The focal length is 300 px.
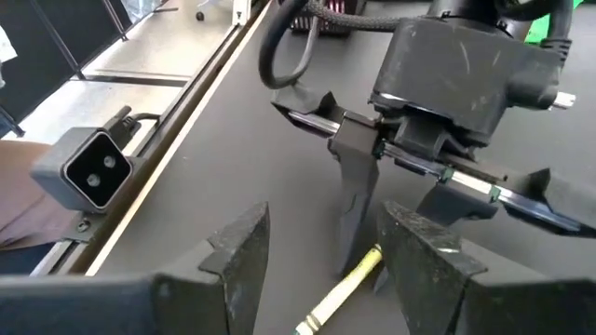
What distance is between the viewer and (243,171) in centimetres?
24.9

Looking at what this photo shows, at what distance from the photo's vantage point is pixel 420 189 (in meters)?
0.23

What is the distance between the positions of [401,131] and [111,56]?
2432 millimetres

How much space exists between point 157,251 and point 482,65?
214 millimetres

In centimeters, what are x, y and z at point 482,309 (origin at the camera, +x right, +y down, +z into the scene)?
(3.2, 2.5, 5.2)

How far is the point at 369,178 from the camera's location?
0.565ft

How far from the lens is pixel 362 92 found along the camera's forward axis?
312 millimetres

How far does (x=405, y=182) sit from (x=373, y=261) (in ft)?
0.24

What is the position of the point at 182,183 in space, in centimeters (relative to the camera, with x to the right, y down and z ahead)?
(-9.3, 1.5, 24.5)

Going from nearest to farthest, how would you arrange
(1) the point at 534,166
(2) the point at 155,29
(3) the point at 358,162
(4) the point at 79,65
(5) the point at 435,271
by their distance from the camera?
(5) the point at 435,271 → (3) the point at 358,162 → (1) the point at 534,166 → (4) the point at 79,65 → (2) the point at 155,29

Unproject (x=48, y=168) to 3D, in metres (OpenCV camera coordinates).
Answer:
(-0.156, 0.002, 0.187)

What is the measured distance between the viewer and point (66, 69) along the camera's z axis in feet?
5.89

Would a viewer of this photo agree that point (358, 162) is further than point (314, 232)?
No

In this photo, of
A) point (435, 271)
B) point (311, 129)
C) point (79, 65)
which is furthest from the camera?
point (79, 65)

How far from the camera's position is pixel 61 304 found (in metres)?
0.04

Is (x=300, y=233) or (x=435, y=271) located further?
(x=300, y=233)

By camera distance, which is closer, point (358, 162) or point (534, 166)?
point (358, 162)

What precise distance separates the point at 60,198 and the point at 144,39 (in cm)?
240.9

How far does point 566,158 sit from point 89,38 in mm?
2429

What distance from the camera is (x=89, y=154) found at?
203 millimetres

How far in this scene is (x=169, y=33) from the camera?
2.24m

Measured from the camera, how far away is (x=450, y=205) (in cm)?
15.8

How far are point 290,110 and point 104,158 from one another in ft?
0.45
